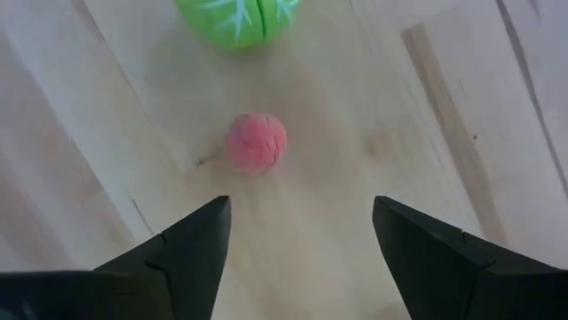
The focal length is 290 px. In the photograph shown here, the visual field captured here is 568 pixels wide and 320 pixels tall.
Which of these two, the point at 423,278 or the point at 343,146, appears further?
the point at 343,146

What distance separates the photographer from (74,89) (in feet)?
0.509

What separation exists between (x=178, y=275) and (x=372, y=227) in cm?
12.2

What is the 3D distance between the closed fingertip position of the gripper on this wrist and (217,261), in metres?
0.039

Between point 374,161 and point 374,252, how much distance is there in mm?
52

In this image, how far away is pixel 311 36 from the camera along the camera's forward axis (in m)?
0.142

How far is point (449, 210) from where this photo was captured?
15.4 centimetres

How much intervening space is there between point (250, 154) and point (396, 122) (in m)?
0.076

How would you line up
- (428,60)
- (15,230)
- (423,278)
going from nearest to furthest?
(423,278)
(428,60)
(15,230)

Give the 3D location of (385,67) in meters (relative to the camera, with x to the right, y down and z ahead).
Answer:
(0.051, -0.046, 0.143)

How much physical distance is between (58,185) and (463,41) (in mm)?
231

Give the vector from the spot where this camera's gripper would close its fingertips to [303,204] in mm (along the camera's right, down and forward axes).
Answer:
(0, 5, 50)

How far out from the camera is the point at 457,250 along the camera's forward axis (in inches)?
2.60

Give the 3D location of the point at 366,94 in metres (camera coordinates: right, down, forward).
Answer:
(0.042, -0.033, 0.146)

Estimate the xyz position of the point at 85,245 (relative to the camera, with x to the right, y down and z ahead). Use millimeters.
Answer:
(-120, 51, 174)

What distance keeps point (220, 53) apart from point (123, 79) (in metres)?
0.054

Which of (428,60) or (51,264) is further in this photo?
(51,264)

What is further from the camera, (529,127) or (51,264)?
(51,264)

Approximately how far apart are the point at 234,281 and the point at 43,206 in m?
0.122

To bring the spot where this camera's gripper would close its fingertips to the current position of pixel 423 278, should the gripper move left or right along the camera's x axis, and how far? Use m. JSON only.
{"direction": "right", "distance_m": 0.028}

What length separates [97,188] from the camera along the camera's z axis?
0.166 metres

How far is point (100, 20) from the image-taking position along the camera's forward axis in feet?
0.484

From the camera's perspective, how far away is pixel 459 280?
2.55 inches

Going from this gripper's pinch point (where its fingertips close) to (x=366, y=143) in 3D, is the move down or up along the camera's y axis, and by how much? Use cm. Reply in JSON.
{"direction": "up", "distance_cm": 2.8}

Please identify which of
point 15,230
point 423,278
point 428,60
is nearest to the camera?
point 423,278

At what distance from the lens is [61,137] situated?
0.161 meters

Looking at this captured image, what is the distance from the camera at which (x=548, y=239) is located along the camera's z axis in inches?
6.06
